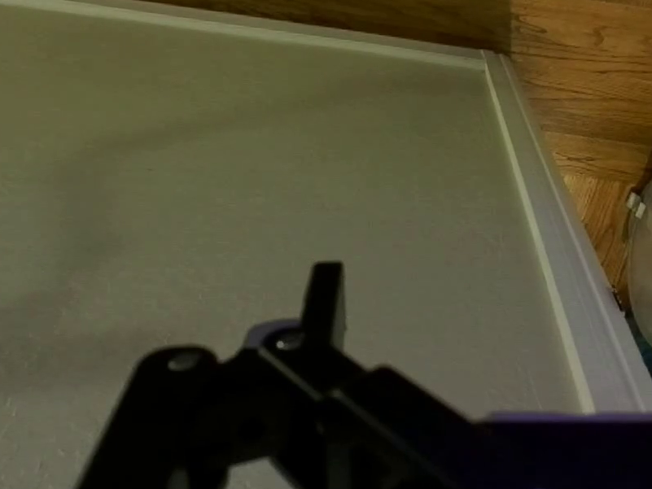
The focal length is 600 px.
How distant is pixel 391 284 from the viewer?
570mm

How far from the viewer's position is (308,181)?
2.417 ft

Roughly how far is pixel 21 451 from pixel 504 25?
1.341 m

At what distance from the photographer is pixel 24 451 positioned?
0.395 metres

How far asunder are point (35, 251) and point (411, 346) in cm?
34.9

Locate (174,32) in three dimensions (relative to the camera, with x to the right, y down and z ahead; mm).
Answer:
(-300, -425, 1236)

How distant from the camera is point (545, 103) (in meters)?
1.474

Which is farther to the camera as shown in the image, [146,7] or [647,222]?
[647,222]

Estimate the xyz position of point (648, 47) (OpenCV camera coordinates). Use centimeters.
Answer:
(78.3, -48.1, 137.0)

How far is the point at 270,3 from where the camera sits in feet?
4.698

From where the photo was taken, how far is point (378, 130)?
2.960 feet

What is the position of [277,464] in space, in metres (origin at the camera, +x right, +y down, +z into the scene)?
(-0.009, 0.043, 0.119)

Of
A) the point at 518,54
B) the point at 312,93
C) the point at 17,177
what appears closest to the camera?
the point at 17,177

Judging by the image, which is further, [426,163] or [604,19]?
[604,19]

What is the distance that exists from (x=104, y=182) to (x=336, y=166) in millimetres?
274

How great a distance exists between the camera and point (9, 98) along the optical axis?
86.2cm

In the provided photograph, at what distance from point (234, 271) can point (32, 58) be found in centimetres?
67.0

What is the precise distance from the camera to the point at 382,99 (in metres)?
1.030

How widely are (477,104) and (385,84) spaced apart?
0.574 feet

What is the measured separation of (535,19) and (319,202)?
979mm

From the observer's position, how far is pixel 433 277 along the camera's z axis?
1.925 feet

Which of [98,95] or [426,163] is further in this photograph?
[98,95]

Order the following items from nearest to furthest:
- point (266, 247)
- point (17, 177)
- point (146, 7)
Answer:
point (266, 247) < point (17, 177) < point (146, 7)
